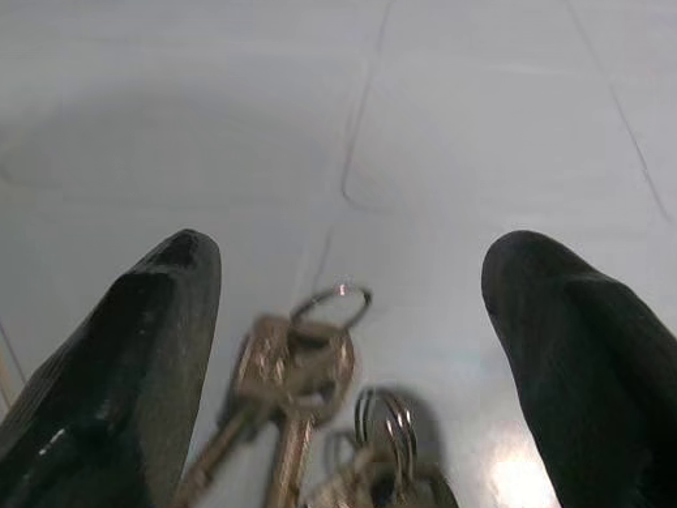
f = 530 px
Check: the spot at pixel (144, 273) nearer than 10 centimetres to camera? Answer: yes
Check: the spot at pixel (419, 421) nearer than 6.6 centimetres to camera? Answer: no
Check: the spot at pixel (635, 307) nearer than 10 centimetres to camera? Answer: yes
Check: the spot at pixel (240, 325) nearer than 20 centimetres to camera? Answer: yes
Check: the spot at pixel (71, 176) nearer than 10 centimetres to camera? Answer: no
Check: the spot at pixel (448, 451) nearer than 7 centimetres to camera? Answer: no
